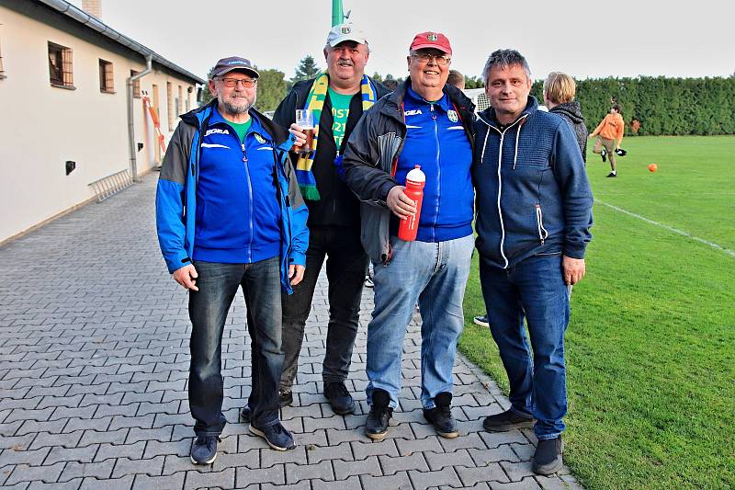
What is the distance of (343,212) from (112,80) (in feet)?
46.9

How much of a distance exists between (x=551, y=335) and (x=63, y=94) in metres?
11.5

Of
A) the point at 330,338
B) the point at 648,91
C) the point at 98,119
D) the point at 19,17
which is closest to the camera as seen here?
the point at 330,338

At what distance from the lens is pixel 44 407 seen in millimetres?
4172

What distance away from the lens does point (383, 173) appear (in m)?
3.49

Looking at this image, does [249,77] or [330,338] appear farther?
[330,338]

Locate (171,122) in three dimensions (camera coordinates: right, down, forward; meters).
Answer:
(-7.53, -4.69, 25.08)

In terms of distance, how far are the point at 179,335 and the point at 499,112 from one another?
356cm

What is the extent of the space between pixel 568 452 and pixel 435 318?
1032 mm

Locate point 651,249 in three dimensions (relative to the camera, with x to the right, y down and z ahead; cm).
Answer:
(398, 6, 914)

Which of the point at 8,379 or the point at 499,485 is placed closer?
the point at 499,485

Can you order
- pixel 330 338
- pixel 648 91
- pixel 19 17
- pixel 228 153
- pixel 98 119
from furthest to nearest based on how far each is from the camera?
pixel 648 91 > pixel 98 119 > pixel 19 17 > pixel 330 338 > pixel 228 153

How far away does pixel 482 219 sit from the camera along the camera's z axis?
3648mm

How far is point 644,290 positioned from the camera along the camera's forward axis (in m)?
7.07

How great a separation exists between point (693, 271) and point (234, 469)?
6.40m

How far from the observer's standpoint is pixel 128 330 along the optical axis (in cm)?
579

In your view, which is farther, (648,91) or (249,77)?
(648,91)

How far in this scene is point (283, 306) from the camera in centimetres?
406

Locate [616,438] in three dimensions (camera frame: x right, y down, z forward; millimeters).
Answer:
(1425, 1107, 3732)

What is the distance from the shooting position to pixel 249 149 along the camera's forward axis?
339 cm

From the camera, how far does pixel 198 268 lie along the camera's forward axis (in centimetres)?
339

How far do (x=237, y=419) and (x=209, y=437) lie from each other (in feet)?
1.53

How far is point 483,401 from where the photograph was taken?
4.34 meters
